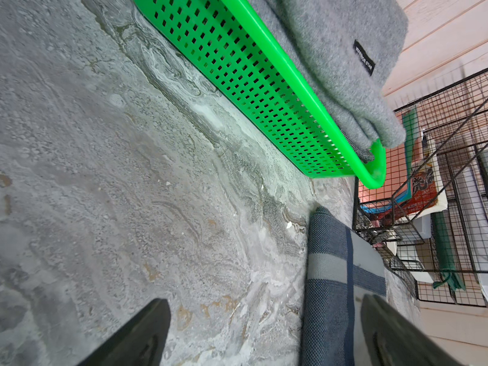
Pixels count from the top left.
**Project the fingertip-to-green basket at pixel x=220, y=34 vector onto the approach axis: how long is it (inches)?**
5.5 inches more.

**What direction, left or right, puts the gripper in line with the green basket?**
Left, no doubt.

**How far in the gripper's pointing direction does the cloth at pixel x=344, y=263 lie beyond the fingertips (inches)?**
6.2 inches or so.

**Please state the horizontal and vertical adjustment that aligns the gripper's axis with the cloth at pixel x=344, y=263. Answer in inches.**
Shift 4.6 inches right and 5.6 inches down.

